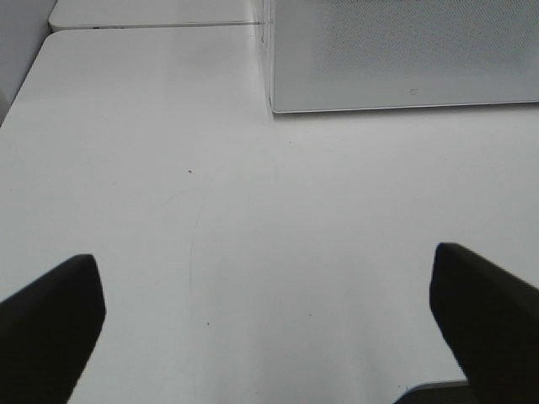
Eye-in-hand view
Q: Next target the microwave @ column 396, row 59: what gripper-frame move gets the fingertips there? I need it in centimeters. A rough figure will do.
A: right 15, up 4, forward 40
